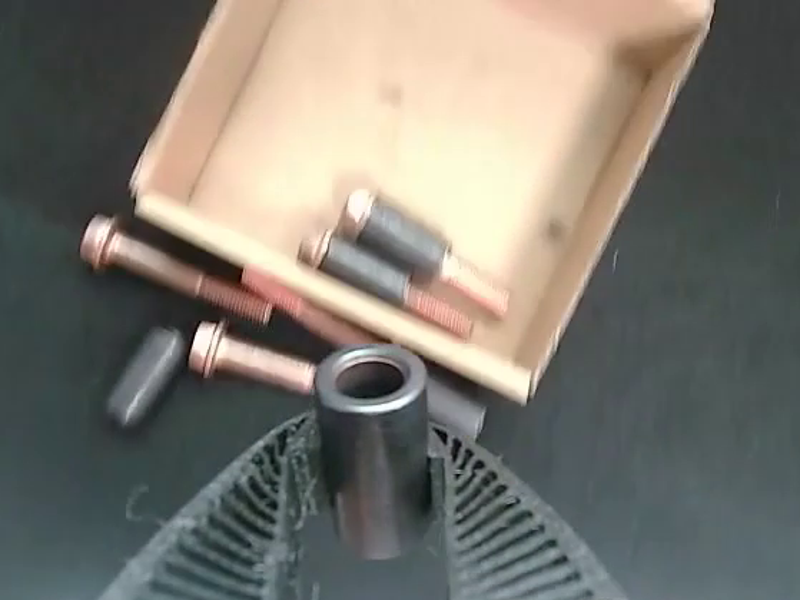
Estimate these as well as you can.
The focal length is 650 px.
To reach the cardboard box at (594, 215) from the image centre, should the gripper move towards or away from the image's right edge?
Towards
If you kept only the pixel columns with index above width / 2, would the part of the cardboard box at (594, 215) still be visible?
Yes
